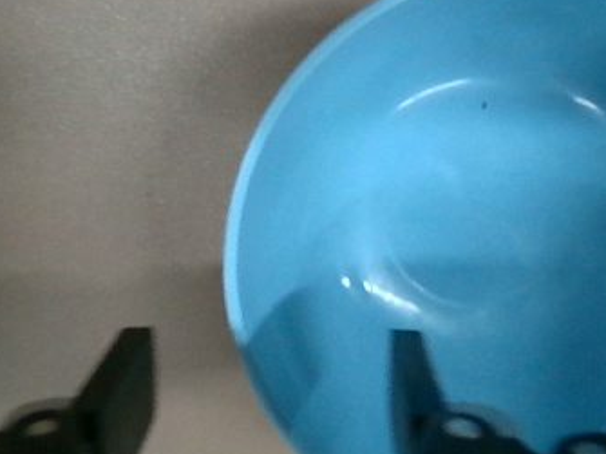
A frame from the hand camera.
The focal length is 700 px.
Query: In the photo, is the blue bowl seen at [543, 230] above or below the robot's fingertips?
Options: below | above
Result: above
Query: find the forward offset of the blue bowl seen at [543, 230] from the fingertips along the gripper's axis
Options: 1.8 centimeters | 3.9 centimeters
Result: 3.9 centimeters
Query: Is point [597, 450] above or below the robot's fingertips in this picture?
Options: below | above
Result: below
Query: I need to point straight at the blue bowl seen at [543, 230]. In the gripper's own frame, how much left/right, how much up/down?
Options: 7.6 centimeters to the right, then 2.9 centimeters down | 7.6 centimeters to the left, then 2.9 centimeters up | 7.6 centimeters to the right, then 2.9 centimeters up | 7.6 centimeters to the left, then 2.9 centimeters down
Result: 7.6 centimeters to the right, then 2.9 centimeters up
